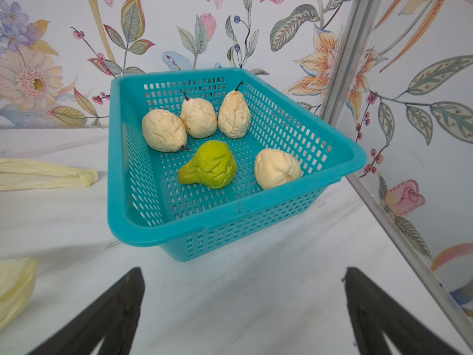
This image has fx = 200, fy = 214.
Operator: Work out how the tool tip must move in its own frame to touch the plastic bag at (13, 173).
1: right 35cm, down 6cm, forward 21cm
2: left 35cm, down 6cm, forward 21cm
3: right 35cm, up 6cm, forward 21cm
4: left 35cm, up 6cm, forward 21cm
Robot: 2
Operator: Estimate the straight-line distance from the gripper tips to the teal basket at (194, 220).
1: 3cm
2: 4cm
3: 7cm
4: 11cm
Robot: 3
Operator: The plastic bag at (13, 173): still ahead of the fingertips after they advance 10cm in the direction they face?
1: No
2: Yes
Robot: 2
